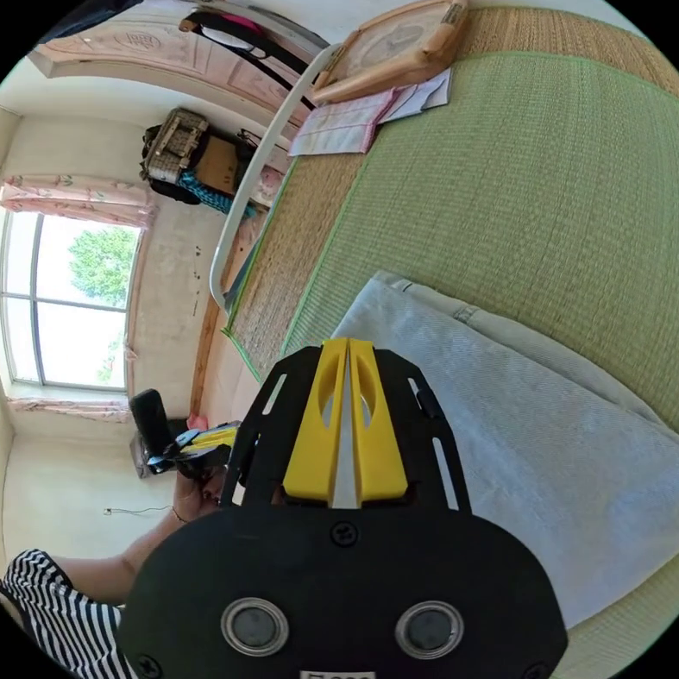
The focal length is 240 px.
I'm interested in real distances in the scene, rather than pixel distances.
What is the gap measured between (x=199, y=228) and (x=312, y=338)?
217.5cm

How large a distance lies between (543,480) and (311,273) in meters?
0.361

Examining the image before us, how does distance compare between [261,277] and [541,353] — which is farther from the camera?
[261,277]

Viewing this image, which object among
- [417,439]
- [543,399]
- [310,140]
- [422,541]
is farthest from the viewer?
[310,140]

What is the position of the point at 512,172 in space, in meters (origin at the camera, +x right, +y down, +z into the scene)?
(0.162, -0.161, 0.161)

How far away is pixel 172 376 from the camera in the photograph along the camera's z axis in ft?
7.468

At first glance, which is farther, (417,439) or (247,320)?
(247,320)

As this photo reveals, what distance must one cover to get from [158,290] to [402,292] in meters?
2.433

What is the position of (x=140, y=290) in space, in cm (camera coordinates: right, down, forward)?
(-182.5, -46.3, 174.8)

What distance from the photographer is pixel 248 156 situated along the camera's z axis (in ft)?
4.196

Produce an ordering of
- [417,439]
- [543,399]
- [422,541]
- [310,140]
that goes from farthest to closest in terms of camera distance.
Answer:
[310,140] → [543,399] → [417,439] → [422,541]

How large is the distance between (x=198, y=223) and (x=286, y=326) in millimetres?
2102

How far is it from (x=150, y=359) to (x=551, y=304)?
2.877 m

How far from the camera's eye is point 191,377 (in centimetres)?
242.8

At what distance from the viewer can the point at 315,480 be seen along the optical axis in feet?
0.195

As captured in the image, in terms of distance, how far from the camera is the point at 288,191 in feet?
1.472

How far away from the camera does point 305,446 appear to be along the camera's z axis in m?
0.069

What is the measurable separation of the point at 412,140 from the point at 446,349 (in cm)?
27.9

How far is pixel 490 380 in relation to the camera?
6.18 inches

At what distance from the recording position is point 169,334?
210.0 cm

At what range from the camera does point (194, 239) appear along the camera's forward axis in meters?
1.852

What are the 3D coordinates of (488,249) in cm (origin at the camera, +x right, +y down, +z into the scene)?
(13.0, -8.0, 18.0)

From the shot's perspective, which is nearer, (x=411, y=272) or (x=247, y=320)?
(x=411, y=272)
